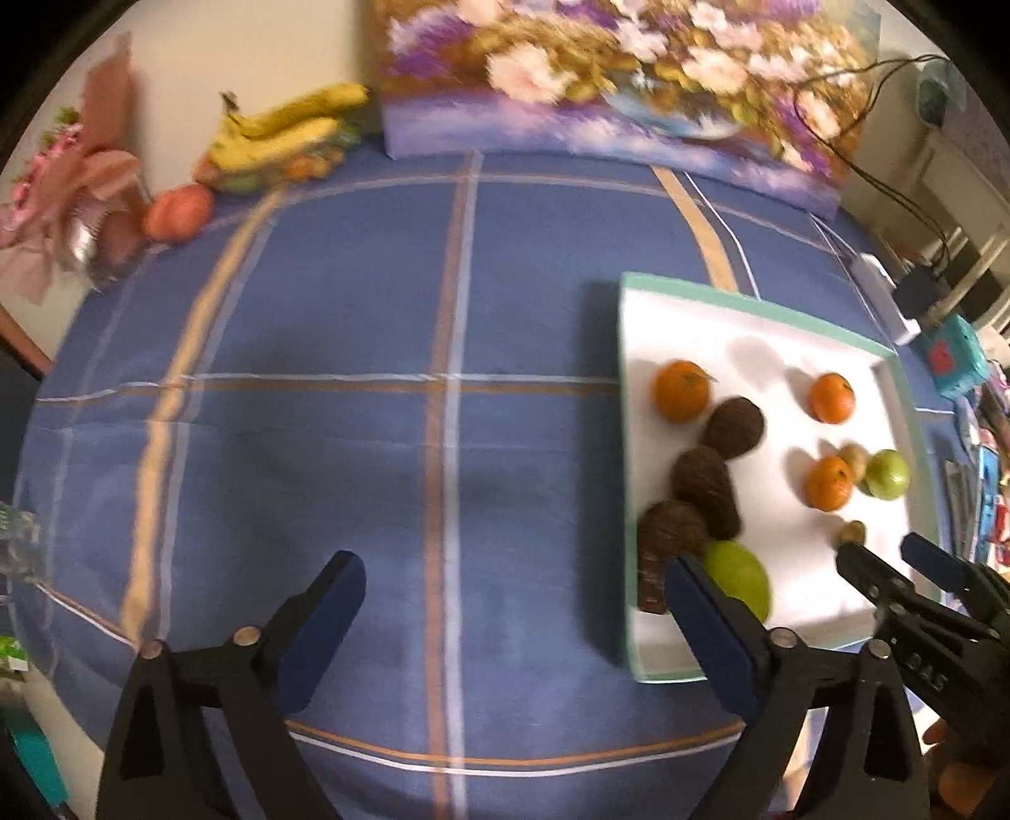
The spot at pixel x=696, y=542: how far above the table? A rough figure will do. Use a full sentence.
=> Measured up from the table, the spot at pixel x=696, y=542 is at 0.03 metres.
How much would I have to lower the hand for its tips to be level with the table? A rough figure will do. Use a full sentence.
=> To bring its tips level with the table, the hand must descend 0.06 metres.
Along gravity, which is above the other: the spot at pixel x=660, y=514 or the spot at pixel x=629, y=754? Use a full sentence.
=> The one that's higher is the spot at pixel x=660, y=514.
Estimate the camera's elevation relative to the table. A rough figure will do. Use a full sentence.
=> The lens's height over the table is 0.20 metres.
